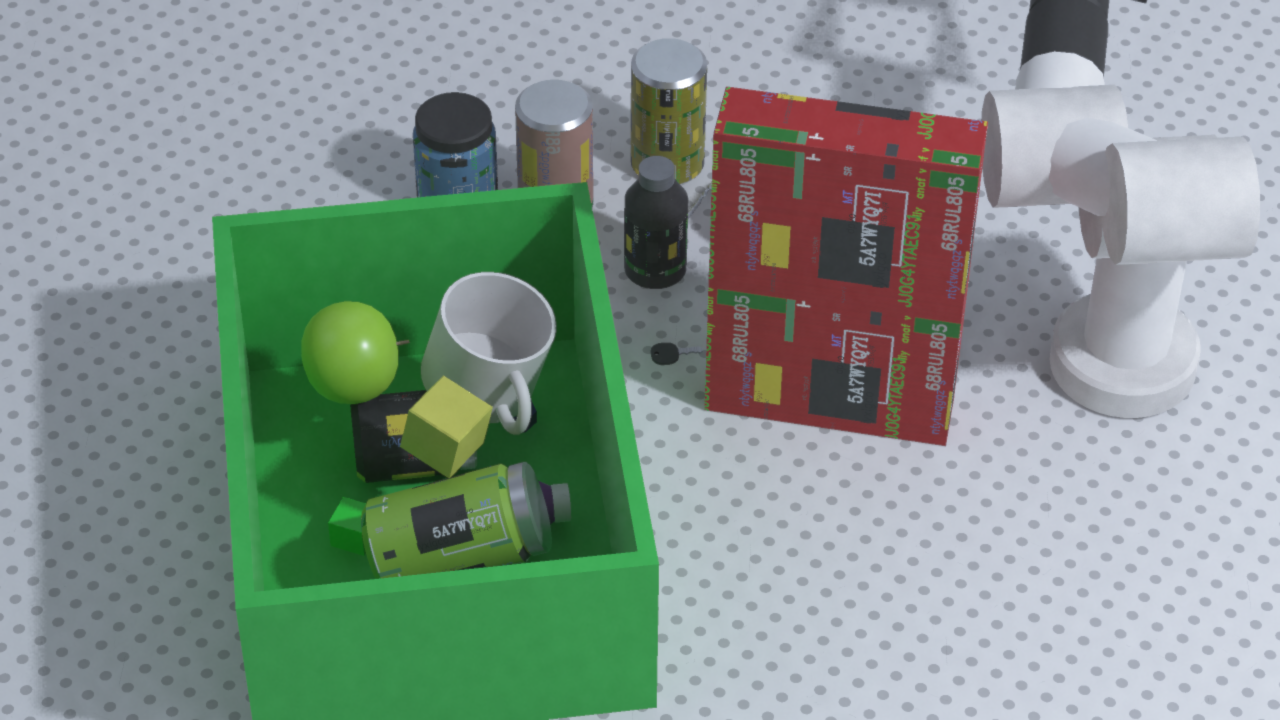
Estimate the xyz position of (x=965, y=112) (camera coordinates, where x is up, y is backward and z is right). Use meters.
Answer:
(0.225, -2.686, 0.296)

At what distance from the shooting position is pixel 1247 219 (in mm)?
2205

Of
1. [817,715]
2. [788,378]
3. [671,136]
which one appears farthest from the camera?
[671,136]

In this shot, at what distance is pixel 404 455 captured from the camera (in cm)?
233.0

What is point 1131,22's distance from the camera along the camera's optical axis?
2.774 m

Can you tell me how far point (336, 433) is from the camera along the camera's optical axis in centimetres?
240.8

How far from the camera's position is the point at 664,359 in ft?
8.095

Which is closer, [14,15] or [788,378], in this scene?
[788,378]

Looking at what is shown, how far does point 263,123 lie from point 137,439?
0.390 meters

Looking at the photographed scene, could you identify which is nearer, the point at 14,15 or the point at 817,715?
the point at 817,715

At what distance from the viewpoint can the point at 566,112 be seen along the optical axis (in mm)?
2501

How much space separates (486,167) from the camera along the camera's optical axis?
2.547 meters

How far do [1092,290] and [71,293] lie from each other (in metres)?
0.861

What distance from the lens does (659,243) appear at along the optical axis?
2.489 meters

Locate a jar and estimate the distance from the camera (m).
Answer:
[454,146], 2.515 m

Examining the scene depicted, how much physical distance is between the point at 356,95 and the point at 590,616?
29.21 inches

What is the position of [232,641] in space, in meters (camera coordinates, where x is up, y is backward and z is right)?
(-0.216, -2.265, -0.312)

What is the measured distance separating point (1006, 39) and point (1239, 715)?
786 millimetres
